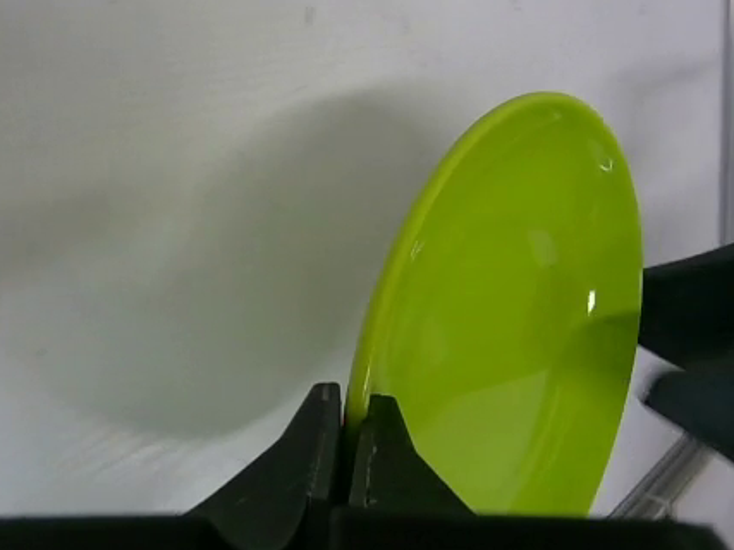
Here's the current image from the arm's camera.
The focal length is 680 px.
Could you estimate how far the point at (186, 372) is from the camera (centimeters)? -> Around 22.2cm.
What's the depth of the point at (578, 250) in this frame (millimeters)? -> 218mm, roughly.
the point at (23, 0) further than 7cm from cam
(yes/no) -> Yes
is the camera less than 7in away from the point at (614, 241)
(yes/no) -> No
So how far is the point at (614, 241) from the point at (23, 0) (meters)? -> Somewhere around 0.183m.
